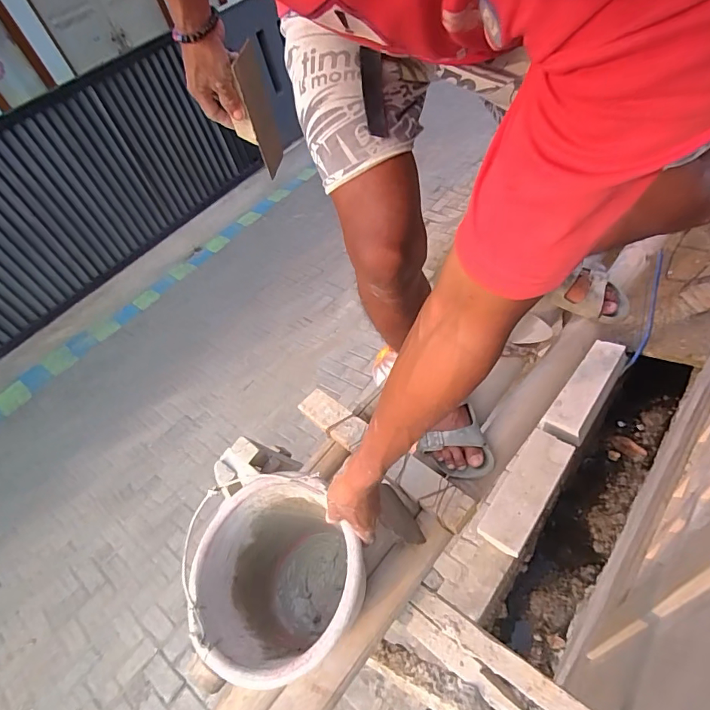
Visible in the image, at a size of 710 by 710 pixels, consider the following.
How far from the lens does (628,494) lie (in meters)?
2.152

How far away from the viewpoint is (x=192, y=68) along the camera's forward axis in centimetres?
54.8

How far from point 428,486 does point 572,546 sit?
5.793 ft

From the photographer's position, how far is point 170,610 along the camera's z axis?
204.3 cm

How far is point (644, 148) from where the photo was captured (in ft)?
0.702

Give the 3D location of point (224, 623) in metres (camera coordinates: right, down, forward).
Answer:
(-0.173, 0.355, 0.588)

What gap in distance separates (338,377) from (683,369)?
188.7cm

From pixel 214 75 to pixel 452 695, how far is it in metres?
0.889

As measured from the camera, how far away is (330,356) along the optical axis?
2804 millimetres

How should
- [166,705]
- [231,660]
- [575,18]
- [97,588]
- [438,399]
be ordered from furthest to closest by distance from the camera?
[97,588], [166,705], [231,660], [438,399], [575,18]

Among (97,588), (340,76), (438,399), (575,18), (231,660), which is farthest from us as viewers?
(97,588)

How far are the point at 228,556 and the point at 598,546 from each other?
6.588ft

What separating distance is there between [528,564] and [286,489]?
1908mm

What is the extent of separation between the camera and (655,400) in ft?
7.785

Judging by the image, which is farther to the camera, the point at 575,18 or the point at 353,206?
the point at 353,206

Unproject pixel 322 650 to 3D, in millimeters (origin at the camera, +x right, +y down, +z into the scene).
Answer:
(-36, 330, 498)

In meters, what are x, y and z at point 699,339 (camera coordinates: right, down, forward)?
(1.630, -0.073, 2.110)

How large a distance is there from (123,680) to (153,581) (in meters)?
0.387

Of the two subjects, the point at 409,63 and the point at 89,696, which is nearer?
the point at 409,63

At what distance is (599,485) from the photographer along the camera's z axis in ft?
7.371

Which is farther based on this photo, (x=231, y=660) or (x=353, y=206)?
(x=231, y=660)

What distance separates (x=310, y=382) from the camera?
271.3 cm

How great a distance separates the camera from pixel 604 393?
2.149m
